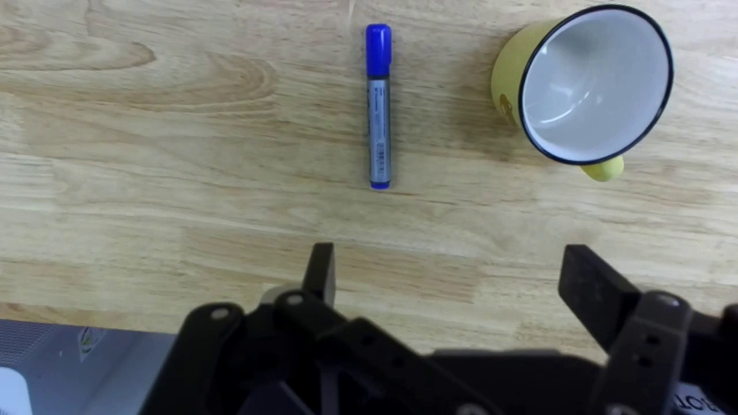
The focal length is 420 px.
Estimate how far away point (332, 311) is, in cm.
11.1
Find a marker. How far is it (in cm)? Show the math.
Position in the image: (379, 119)
Endpoints: (378, 23), (378, 189)
Size in pixels = 189 - 23 = 166 px
Physical size ≈ 12.7 cm
Depth = focal length * physical size / size in pixels = 420 * 12.7 / 166 = 32.1 cm
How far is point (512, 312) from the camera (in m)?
0.425
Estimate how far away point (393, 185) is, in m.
0.373
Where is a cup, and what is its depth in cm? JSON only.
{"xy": [593, 86], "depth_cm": 32.7}
